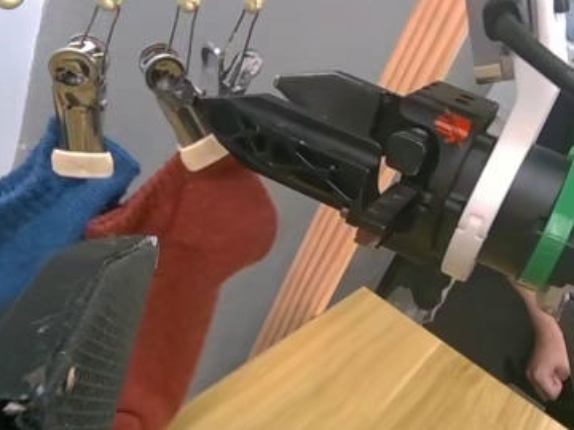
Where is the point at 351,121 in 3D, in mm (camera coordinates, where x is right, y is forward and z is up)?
(24, 236, 35)

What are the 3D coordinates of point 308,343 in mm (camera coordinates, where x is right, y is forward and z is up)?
(19, 546, -113)

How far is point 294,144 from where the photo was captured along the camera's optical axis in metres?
0.216

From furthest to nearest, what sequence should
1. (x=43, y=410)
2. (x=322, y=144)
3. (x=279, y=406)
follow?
(x=279, y=406), (x=322, y=144), (x=43, y=410)

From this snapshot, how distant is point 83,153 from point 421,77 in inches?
13.36

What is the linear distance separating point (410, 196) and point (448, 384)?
1.243ft

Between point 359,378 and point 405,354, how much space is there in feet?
0.244

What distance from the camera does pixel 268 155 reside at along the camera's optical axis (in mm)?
223

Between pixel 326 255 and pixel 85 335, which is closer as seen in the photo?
pixel 85 335

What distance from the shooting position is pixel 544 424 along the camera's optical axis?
527 millimetres

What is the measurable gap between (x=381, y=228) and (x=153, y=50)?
0.336ft

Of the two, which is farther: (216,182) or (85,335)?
(216,182)

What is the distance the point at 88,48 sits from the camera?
20.3 cm

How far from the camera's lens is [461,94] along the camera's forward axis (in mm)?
231

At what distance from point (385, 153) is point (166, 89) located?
0.267 feet

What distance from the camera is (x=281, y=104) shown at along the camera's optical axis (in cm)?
22.0

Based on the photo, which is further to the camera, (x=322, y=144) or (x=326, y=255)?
(x=326, y=255)

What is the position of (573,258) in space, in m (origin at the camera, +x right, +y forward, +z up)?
(0.097, 0.206, -0.015)

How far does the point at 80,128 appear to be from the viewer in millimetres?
212

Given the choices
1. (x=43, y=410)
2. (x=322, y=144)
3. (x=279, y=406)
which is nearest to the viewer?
(x=43, y=410)

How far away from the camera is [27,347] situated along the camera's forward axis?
66mm

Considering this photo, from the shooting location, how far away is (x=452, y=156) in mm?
217

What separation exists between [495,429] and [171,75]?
1.383 ft
